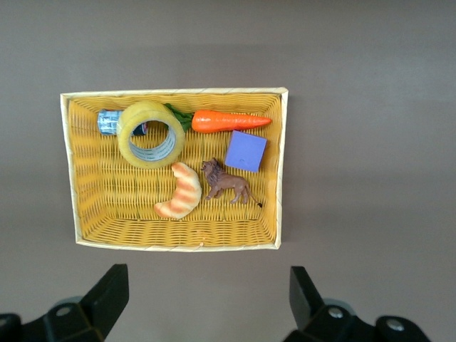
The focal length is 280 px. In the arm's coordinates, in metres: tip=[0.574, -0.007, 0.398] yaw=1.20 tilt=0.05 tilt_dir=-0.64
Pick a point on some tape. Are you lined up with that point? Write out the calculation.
Tape: pixel (157, 157)
Where the gripper would land: (225, 170)
Error right in the picture ≈ -0.121 m
Error up in the picture ≈ 0.030 m
Picture right, in the arm's axes = (cos(yaw), sin(yaw)) = (cos(1.20), sin(1.20)) = (0.362, 0.932)
Picture up, in the arm's axes = (-sin(yaw), cos(yaw)) = (-0.932, 0.362)
Move = error right * picture right + error up * picture up = -0.121 * (0.362, 0.932) + 0.030 * (-0.932, 0.362) = (-0.072, -0.102) m
Goal = tip + move = (0.574, -0.007) + (-0.072, -0.102) = (0.502, -0.109) m
Length of the move = sqrt((-0.072)^2 + (-0.102)^2) = 0.125 m
Lined up (within 0.02 m)? 0.125 >= 0.02, so no
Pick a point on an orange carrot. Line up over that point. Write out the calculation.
Orange carrot: pixel (206, 121)
Where the gripper would land: (225, 170)
Error right in the picture ≈ -0.031 m
Error up in the picture ≈ 0.093 m
Picture right, in the arm's axes = (cos(yaw), sin(yaw)) = (cos(1.20), sin(1.20)) = (0.362, 0.932)
Picture up, in the arm's axes = (-sin(yaw), cos(yaw)) = (-0.932, 0.362)
Move = error right * picture right + error up * picture up = -0.031 * (0.362, 0.932) + 0.093 * (-0.932, 0.362) = (-0.098, 0.005) m
Goal = tip + move = (0.574, -0.007) + (-0.098, 0.005) = (0.476, -0.002) m
Length of the move = sqrt((-0.098)^2 + 0.005^2) = 0.098 m
Lined up before the move (within 0.02 m)? 0.098 >= 0.02, so no
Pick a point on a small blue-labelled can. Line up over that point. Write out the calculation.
Small blue-labelled can: pixel (108, 117)
Where the gripper would land: (225, 170)
Error right in the picture ≈ -0.204 m
Error up in the picture ≈ 0.102 m
Picture right, in the arm's axes = (cos(yaw), sin(yaw)) = (cos(1.20), sin(1.20)) = (0.362, 0.932)
Picture up, in the arm's axes = (-sin(yaw), cos(yaw)) = (-0.932, 0.362)
Move = error right * picture right + error up * picture up = -0.204 * (0.362, 0.932) + 0.102 * (-0.932, 0.362) = (-0.169, -0.153) m
Goal = tip + move = (0.574, -0.007) + (-0.169, -0.153) = (0.405, -0.160) m
Length of the move = sqrt((-0.169)^2 + (-0.153)^2) = 0.228 m
Lined up before the move (within 0.02 m)? 0.228 >= 0.02, so no
